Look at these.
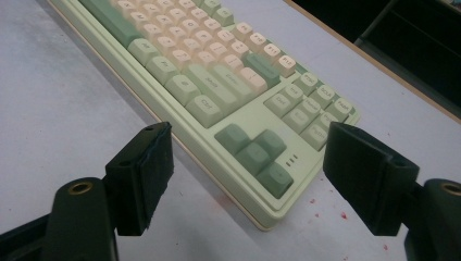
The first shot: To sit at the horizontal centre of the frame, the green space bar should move right.
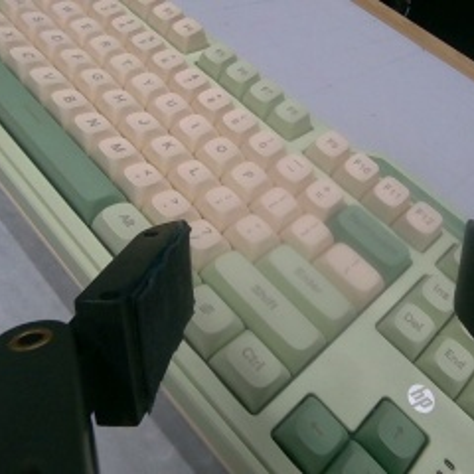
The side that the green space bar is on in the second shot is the left.
